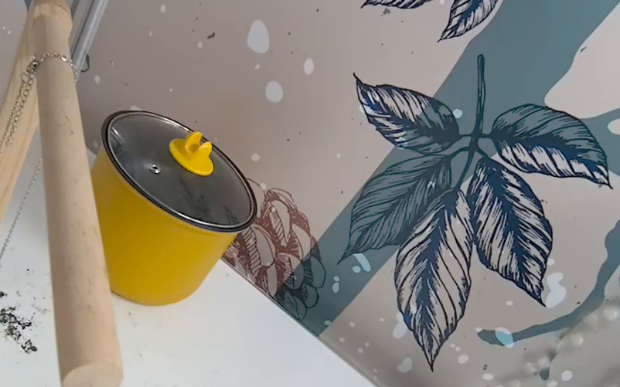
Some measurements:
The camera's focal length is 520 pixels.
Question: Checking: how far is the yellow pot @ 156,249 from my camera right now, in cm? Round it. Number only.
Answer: 47

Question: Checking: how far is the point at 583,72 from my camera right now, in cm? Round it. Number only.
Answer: 57

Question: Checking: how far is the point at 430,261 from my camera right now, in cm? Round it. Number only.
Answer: 67

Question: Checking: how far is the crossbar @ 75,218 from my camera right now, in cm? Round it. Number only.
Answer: 17

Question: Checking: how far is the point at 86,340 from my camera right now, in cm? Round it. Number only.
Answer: 14

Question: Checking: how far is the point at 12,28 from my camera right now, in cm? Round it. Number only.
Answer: 61

